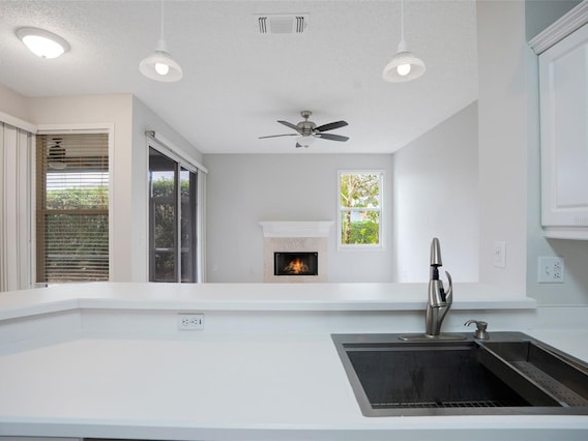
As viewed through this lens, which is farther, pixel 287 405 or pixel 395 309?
pixel 395 309

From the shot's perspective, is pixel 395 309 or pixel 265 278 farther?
pixel 265 278

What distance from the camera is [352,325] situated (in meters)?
1.25

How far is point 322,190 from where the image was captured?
20.0ft

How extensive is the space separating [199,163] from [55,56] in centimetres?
323

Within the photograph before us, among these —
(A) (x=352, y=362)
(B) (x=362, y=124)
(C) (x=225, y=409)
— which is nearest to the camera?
(C) (x=225, y=409)

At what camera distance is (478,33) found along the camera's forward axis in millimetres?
1690

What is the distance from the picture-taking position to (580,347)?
1.16 m

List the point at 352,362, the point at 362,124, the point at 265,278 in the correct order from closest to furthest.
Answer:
1. the point at 352,362
2. the point at 362,124
3. the point at 265,278

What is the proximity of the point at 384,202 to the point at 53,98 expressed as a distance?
17.8 feet

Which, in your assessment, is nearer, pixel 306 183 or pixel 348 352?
pixel 348 352

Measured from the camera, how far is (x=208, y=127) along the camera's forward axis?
437cm

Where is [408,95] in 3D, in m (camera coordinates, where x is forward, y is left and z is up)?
(3.31, -1.22, 1.34)

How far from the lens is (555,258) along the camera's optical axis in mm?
1344

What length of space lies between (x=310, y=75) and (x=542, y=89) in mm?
1921

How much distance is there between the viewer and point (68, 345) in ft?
3.59

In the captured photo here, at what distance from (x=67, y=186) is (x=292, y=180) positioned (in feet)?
12.4

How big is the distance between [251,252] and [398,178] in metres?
3.17

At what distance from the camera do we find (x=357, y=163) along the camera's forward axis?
610cm

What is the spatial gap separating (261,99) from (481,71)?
2258mm

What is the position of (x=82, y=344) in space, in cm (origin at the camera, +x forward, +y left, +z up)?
(111, 80, -47)

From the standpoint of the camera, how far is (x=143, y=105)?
11.3 feet

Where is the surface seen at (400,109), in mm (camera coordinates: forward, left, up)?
(3704, -1268, 1339)
